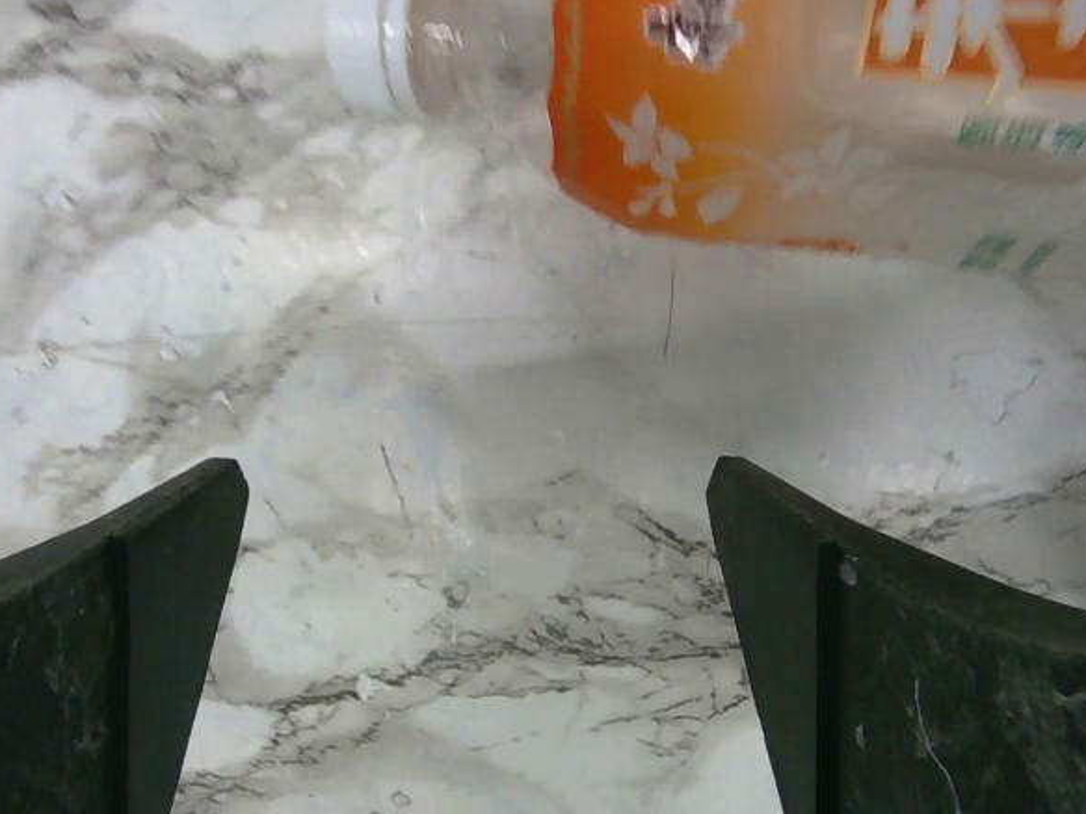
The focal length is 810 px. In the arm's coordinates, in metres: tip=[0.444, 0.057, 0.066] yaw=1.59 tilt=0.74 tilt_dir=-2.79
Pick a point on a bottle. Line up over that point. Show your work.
Bottle: pixel (958, 93)
Going straight down, the gripper lands at: (535, 411)
Error right in the picture ≈ 0.073 m
Error up in the picture ≈ 0.062 m
Picture right, in the arm's axes = (cos(yaw), sin(yaw)) = (cos(1.59), sin(1.59)) = (-0.019, 1.000)
Picture up, in the arm's axes = (-sin(yaw), cos(yaw)) = (-1.000, -0.019)
Move = error right × picture right + error up × picture up = 0.073 × (-0.019, 1.000) + 0.062 × (-1.000, -0.019) = (-0.063, 0.072) m
Target = tip + move = (0.444, 0.057) + (-0.063, 0.072) = (0.381, 0.129) m
Distance to move = √((-0.063)² + 0.072²) = 0.096 m
Lined up already (within 0.02 m)? 0.096 ≥ 0.02, so no
